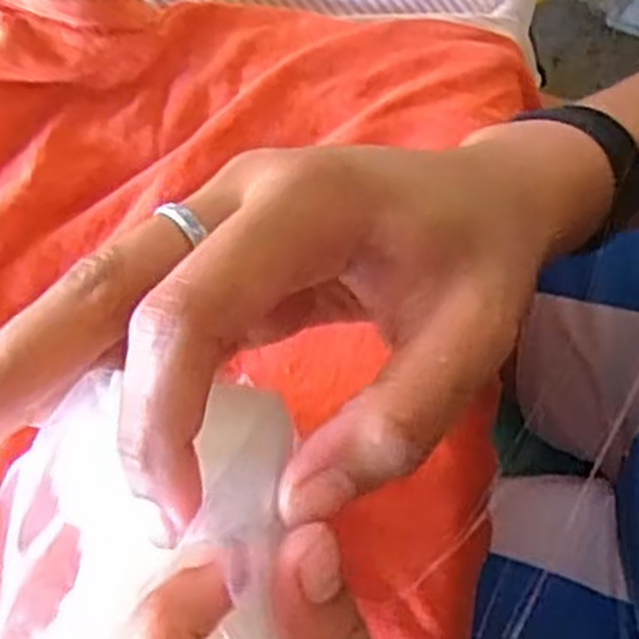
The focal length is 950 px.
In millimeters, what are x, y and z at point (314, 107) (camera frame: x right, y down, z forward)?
(-1, -79, 347)

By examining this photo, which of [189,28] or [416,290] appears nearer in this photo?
[416,290]

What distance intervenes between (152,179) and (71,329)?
143mm

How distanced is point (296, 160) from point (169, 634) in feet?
0.325

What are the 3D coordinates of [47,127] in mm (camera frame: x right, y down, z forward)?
(-95, -68, 341)

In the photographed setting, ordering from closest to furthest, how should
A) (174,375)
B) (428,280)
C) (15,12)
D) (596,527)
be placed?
1. (174,375)
2. (428,280)
3. (15,12)
4. (596,527)

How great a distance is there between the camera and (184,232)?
21.3 centimetres

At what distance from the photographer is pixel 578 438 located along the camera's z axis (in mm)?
524

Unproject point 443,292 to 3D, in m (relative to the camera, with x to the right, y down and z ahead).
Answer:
(0.029, -0.006, 0.216)

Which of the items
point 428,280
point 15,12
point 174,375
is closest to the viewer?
point 174,375

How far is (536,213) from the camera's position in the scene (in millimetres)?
251

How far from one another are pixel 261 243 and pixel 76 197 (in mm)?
156

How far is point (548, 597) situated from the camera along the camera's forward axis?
1.470 feet

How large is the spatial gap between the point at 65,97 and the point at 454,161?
163mm

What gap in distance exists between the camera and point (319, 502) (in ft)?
0.649

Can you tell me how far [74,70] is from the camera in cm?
33.7

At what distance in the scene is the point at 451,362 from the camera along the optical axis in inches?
8.05

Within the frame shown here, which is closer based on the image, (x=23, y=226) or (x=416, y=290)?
(x=416, y=290)

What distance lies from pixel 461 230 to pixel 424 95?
0.450ft

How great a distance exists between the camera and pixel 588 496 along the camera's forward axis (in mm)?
494

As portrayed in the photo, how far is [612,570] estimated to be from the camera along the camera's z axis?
0.452m

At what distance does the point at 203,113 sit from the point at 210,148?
0.018 m
